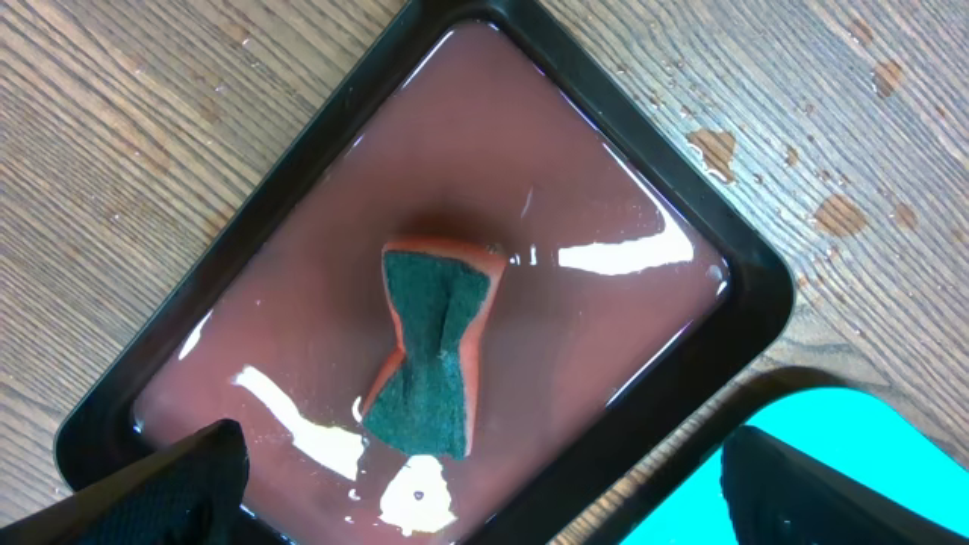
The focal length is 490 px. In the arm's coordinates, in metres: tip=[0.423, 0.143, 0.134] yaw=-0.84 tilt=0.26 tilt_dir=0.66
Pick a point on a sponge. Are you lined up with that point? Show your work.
Sponge: at (442, 271)
Spot straight below the gripper: (478, 305)
Error right in the image ≈ -0.015 m
Error up in the image ≈ 0.013 m
Image right, in the arm's axes = (cos(yaw), sin(yaw)) = (cos(-0.84), sin(-0.84)) = (0.667, -0.745)
Image up, in the arm's axes = (-sin(yaw), cos(yaw)) = (0.745, 0.667)
Move = error right × image right + error up × image up = -0.015 × (0.667, -0.745) + 0.013 × (0.745, 0.667) = (0.000, 0.020) m
Target = tip + move = (0.423, 0.143) + (0.000, 0.020) = (0.423, 0.163) m
Length of the move = √(0.000² + 0.020²) = 0.02000 m
Lined up (within 0.02 m)? 0.02000 ≥ 0.02, so no
